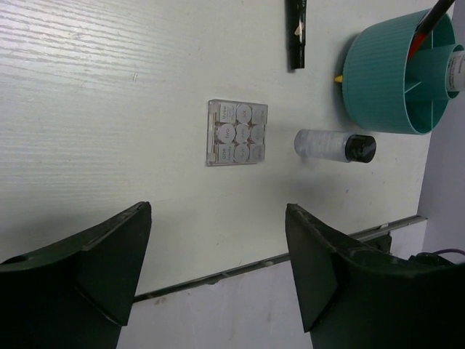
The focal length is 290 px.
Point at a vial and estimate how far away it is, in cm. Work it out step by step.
Position in the image: (334, 145)
Edges: (294, 142), (376, 149)
Apparent span = sqrt((376 - 294)^2 + (149 - 142)^2) = 82 px
Actual span ≈ 9.6 cm
Depth = focal length * actual span / apparent span = 290 * 9.6 / 82 = 34.0 cm
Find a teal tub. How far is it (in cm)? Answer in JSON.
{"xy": [385, 80], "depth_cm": 32.9}
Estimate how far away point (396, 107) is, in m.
0.330
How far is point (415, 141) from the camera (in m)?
0.573
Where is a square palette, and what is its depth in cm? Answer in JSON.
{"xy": [237, 132], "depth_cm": 29.7}
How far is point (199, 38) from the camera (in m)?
0.265
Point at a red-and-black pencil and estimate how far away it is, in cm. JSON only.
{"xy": [429, 29], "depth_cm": 31.0}
